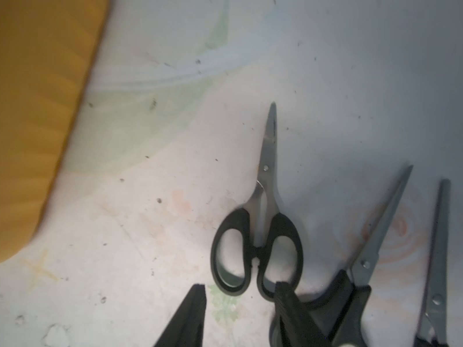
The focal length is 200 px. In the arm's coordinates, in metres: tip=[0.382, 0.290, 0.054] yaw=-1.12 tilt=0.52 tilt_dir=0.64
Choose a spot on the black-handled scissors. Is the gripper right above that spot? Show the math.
Black-handled scissors: pixel (241, 219)
Where the gripper would land: (240, 261)
Error right in the picture: about 0.001 m
Error up in the picture: about 0.026 m
Picture right, in the arm's axes = (cos(yaw), sin(yaw)) = (cos(-1.12), sin(-1.12)) = (0.436, -0.900)
Picture up, in the arm's axes = (-sin(yaw), cos(yaw)) = (0.900, 0.436)
Move = error right * picture right + error up * picture up = 0.001 * (0.436, -0.900) + 0.026 * (0.900, 0.436) = (0.024, 0.010) m
Target = tip + move = (0.382, 0.290) + (0.024, 0.010) = (0.406, 0.300) m
Distance to move = sqrt(0.024^2 + 0.010^2) = 0.026 m
Lined up (within 0.02 m)? 0.026 >= 0.02, so no
